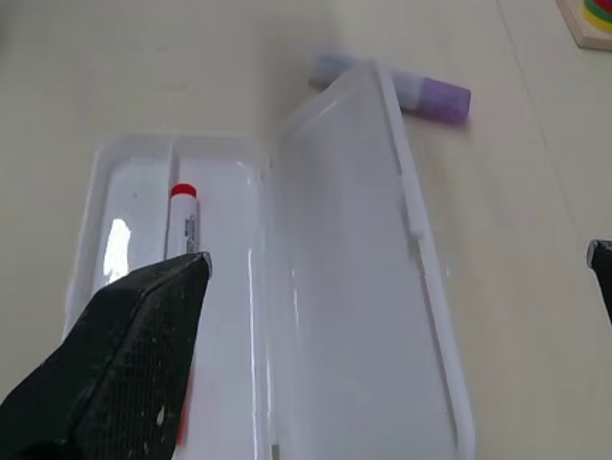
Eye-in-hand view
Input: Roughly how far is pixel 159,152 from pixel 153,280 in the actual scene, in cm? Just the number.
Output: 24.8
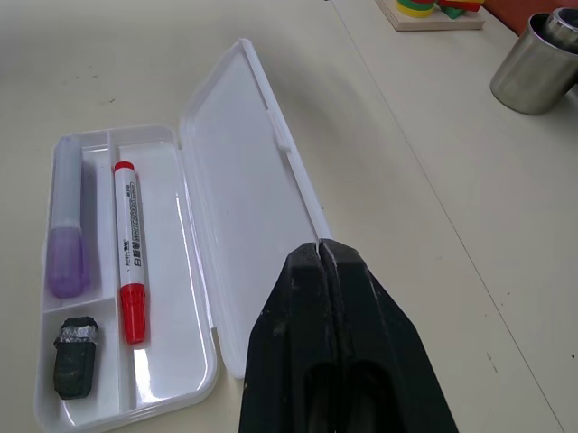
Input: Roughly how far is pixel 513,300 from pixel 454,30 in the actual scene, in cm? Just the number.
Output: 37.7
